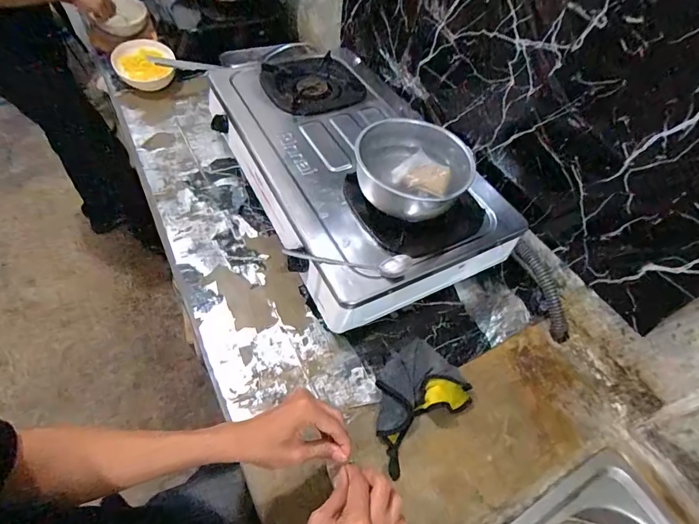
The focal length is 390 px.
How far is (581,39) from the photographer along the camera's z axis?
0.527 meters

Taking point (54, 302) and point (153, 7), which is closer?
point (153, 7)

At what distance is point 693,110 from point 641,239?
0.177 m

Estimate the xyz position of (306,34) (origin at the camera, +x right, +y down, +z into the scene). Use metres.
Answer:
(-0.132, -0.702, 1.214)

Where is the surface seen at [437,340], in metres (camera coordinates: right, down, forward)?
(0.151, 0.135, 0.679)

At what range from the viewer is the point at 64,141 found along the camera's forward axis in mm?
1493

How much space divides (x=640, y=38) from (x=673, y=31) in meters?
0.033

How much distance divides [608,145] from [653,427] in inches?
15.87

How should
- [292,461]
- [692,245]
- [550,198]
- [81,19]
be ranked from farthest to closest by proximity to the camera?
[81,19] > [550,198] > [692,245] > [292,461]

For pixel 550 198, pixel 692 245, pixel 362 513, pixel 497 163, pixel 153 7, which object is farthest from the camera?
pixel 153 7

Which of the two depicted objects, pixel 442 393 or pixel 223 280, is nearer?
pixel 442 393

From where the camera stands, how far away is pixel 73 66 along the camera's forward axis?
4.238 ft

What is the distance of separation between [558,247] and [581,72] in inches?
10.77

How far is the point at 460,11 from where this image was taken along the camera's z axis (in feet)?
2.235

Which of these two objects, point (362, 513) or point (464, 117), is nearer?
point (362, 513)

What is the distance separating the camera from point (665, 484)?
55.3 centimetres

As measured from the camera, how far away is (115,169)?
156.5 centimetres

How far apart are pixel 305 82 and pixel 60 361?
4.129ft

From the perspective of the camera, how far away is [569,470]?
0.561 metres

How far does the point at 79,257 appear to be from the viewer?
1591 millimetres

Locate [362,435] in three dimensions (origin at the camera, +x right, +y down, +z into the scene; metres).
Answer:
(0.020, 0.255, 0.578)

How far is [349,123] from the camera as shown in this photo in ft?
2.798

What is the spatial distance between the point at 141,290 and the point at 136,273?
0.091 metres
